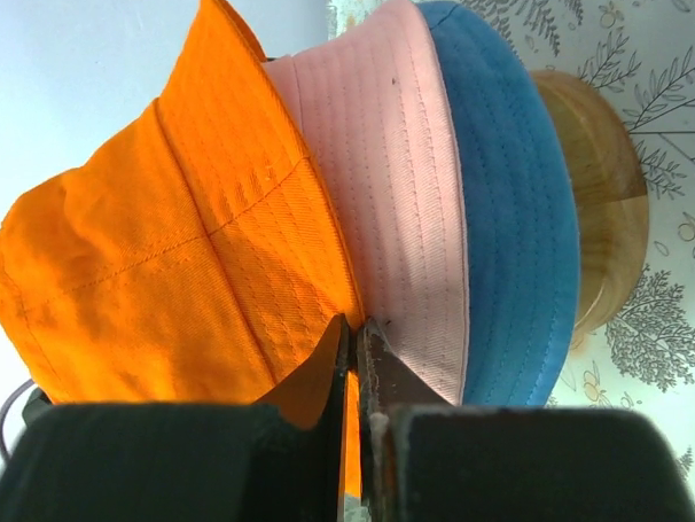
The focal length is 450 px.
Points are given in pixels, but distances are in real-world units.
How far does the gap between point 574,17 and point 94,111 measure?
2.121ft

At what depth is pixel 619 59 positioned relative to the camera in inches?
7.63

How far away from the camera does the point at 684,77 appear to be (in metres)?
0.169

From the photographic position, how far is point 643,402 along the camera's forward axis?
21.8 centimetres

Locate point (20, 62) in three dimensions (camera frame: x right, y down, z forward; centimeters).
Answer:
(-43.4, -26.3, 60.1)

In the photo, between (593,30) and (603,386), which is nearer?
(593,30)

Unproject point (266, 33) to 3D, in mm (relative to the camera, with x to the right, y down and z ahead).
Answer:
(-120, -338, 668)

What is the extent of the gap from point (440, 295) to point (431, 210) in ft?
0.085

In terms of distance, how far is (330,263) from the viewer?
0.136m

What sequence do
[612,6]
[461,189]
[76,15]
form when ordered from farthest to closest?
[76,15] > [612,6] > [461,189]

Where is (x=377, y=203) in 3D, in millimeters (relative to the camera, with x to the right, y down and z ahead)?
(9, -18, 138)

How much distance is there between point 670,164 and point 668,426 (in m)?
0.123

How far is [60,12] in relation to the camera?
1.942 feet

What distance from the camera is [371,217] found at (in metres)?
0.138

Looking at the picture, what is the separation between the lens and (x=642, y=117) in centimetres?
18.9

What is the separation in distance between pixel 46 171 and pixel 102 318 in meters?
0.629

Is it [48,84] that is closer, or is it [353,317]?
[353,317]

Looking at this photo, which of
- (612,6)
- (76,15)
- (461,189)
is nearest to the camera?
(461,189)

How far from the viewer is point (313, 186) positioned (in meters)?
0.133

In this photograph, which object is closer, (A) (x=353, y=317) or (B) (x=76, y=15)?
(A) (x=353, y=317)

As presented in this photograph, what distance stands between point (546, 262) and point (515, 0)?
7.19 inches

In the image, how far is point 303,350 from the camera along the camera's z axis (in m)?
0.146

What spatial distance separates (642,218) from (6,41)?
2.444 feet
